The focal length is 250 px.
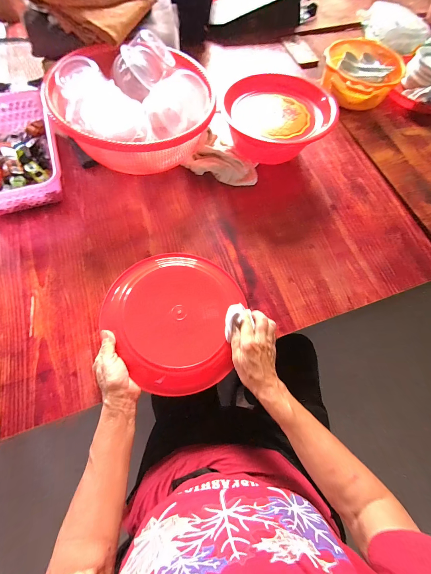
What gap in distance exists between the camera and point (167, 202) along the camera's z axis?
570mm

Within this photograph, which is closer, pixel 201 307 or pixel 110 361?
pixel 110 361

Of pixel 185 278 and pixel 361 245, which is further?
pixel 361 245

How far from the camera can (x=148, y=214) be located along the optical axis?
55.6 cm

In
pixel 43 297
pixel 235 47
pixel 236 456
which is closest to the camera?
pixel 236 456

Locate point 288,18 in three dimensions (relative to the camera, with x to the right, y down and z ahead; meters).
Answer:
(0.247, -0.907, 0.834)

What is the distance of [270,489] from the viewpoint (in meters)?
0.298

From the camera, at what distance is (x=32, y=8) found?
0.551 meters

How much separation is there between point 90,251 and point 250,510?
0.500 m

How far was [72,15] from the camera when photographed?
526 millimetres

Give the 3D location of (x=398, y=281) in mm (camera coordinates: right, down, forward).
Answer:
(388, -11, 524)

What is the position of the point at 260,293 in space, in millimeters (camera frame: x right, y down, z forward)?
(90, 12, 498)

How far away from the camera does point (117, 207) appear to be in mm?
561

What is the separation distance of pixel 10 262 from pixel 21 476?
2.764 feet

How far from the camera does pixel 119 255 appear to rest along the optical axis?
1.695 feet

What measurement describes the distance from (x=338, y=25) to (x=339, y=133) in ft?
1.789

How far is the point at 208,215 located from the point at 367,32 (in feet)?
3.116

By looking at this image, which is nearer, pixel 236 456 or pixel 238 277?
pixel 236 456

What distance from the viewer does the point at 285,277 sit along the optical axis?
0.513m

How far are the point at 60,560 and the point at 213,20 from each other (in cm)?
127.6

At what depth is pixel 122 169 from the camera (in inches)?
22.36

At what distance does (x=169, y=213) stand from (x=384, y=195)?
518mm

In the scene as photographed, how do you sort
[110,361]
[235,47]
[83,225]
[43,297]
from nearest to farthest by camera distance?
[110,361]
[43,297]
[83,225]
[235,47]
